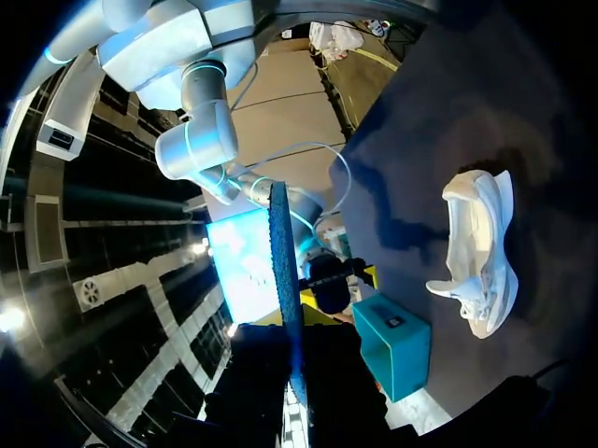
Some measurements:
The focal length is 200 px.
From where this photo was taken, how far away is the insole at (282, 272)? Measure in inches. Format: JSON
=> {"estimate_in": 2.9}
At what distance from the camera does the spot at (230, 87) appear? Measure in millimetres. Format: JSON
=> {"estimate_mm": 481}
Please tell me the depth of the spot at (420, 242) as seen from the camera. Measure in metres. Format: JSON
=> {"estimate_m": 0.433}
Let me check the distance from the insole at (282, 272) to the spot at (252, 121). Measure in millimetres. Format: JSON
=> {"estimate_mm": 2445}
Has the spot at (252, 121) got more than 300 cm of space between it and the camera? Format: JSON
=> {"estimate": false}
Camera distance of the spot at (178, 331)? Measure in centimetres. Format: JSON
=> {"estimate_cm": 439.7}
